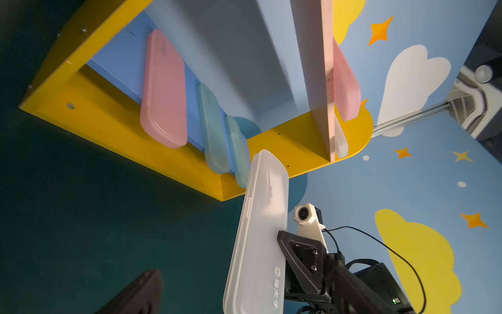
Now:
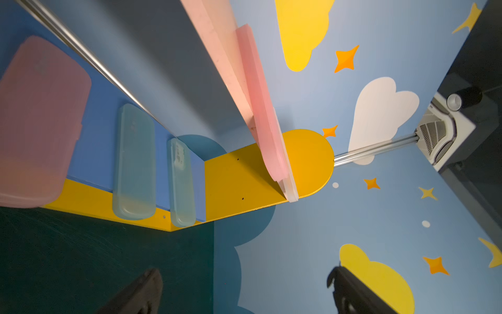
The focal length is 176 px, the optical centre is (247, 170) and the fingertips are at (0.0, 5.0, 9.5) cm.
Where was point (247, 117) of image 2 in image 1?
[329, 68]
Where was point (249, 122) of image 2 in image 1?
[328, 74]
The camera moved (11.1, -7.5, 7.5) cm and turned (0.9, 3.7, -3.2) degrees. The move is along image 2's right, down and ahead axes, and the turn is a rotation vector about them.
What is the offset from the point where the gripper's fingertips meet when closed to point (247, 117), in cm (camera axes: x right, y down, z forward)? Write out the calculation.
Match in image 1: (329, 68)
Lens distortion: small
Without the rotation = (329, 68) rotated by (-0.9, -3.7, 3.2) degrees = (320, 79)
Parallax in x = 320 − 247 = 73 px
Pixels from centre = 320 − 247 = 73 px
Depth = (focal length × move right − pixels from centre × move ahead) / parallax = (176 × 11.1 − 73 × 7.5) / 73 = (1953.6 − 547.5) / 73 = 1406.1 / 73 = 19.3 cm
Right of the camera ≈ 0.0 cm
Down from the camera ≈ -5.5 cm
From the fingertips = (right, down, depth) − fingertips = (0.0, -5.5, 19.3) − (0.0, 5.0, 9.5) = (0.0, -10.5, 9.8) cm
Between the fingers? no
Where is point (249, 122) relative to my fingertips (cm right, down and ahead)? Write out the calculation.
Match in image 1: (328, 74)
Lens distortion: small
Without the rotation = (328, 74) rotated by (-0.9, -3.7, 3.2) degrees = (319, 84)
Parallax in x = 319 − 249 = 70 px
Pixels from centre = 319 − 247 = 72 px
Depth = (focal length × move right − pixels from centre × move ahead) / parallax = (176 × 11.1 − 72 × 7.5) / 70 = (1953.6 − 540) / 70 = 1413.6 / 70 = 20.2 cm
Right of the camera ≈ 0.2 cm
Down from the camera ≈ -5.1 cm
From the fingertips = (right, down, depth) − fingertips = (0.2, -5.1, 20.2) − (0.0, 5.0, 9.5) = (0.2, -10.1, 10.7) cm
Between the fingers? no
